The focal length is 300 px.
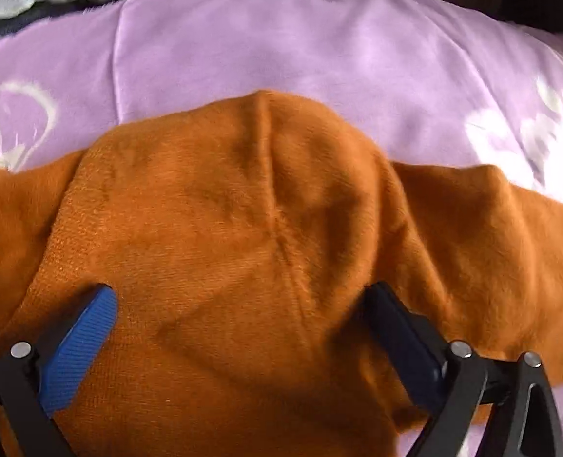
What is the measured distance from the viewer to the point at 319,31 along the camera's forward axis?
0.489 feet

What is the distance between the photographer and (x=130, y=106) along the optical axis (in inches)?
5.33

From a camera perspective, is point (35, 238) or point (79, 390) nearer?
point (79, 390)

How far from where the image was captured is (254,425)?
0.078 m

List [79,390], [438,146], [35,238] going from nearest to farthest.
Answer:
1. [79,390]
2. [35,238]
3. [438,146]

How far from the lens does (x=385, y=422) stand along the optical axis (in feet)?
0.268

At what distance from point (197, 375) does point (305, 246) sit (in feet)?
0.180

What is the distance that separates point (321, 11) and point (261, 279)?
171 millimetres

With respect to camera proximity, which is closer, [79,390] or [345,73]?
[79,390]

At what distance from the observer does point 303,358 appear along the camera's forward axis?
3.43 inches

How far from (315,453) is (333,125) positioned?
0.115 m

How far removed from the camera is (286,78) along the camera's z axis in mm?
138

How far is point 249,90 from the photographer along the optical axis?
13.5 cm

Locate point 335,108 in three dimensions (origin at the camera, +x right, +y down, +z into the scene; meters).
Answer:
(0.027, -0.056, 0.134)

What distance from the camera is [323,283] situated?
0.313ft

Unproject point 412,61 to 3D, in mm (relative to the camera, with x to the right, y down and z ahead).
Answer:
(82, -96, 146)

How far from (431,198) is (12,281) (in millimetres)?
185

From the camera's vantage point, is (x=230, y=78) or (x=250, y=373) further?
(x=230, y=78)

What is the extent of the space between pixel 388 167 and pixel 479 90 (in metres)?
0.112

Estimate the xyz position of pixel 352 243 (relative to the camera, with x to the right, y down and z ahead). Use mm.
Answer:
(24, 5, 98)

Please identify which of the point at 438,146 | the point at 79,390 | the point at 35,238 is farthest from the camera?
the point at 438,146

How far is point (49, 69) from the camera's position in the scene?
0.464ft

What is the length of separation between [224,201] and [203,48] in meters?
0.103
